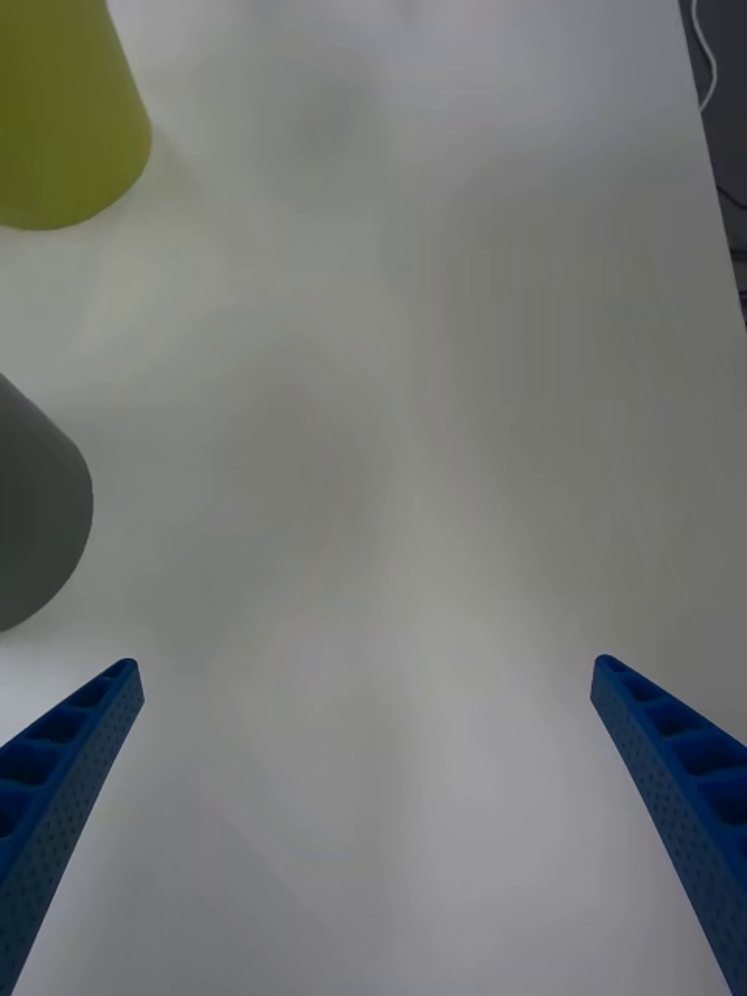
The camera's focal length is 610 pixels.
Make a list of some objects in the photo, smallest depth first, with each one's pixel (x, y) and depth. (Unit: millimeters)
- gray cup: [45, 489]; 346 mm
- yellow-green cup: [75, 129]; 420 mm

